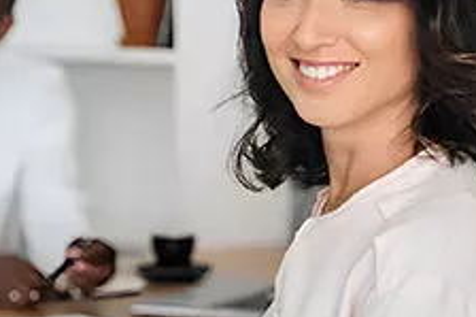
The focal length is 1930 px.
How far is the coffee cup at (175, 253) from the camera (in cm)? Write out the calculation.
Opposite edges: (152, 249), (194, 249)
True span ~ 6.4 cm
Apparent span = 194 - 152 = 42 px
Distance = focal length * true span / apparent span = 1930 * 6.4 / 42 = 294.1 cm
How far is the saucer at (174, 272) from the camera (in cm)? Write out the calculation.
Opposite edges: (138, 272), (208, 271)
True span ~ 10.5 cm
Apparent span = sqrt((208 - 138)**2 + (272 - 271)**2) = 70 px
Distance = focal length * true span / apparent span = 1930 * 10.5 / 70 = 289.5 cm
